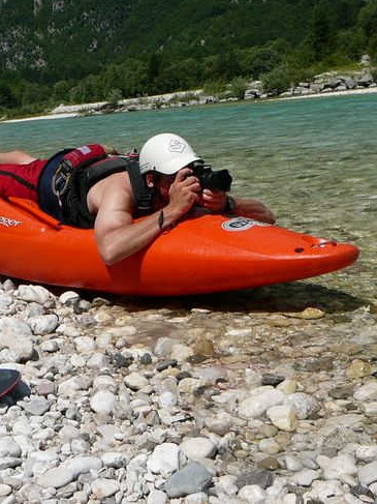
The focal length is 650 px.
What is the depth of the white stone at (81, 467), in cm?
275.2
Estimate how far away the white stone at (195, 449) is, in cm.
285.0
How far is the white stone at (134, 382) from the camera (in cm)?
356.1
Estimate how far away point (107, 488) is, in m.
2.61
